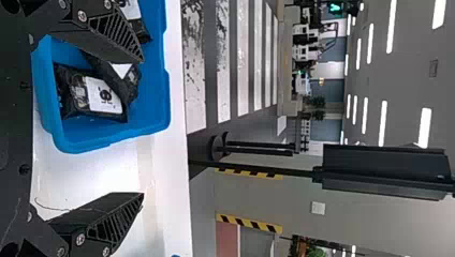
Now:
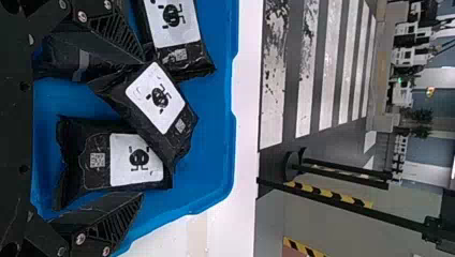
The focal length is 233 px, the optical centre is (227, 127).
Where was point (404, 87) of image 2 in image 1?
[303, 78]
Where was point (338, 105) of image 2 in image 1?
[253, 94]
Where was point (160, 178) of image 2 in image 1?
[120, 111]
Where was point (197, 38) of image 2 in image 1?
[139, 16]
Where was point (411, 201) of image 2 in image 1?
[309, 164]
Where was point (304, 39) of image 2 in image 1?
[218, 33]
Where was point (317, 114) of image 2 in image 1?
[235, 101]
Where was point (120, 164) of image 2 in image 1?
[94, 97]
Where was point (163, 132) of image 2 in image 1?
[121, 77]
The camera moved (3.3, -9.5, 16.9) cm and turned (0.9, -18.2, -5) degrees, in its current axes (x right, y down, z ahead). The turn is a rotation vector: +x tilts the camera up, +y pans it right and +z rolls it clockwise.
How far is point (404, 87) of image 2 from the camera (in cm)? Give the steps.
In image 1: (303, 78)
Lens distortion: small
With the camera's turn undone = (303, 78) rotated by (-0.9, 18.2, 5) degrees = (402, 85)
Parallax in x = 402 - 404 = -2 px, too small to triangulate
Estimated depth ≈ 770.1 cm
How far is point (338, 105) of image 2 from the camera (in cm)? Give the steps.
In image 1: (253, 94)
Lens distortion: small
With the camera's turn undone = (253, 94) rotated by (-0.9, 18.2, 5) degrees = (336, 101)
Parallax in y = 101 - 105 = -4 px, too small to triangulate
Estimated depth ≈ 368.5 cm
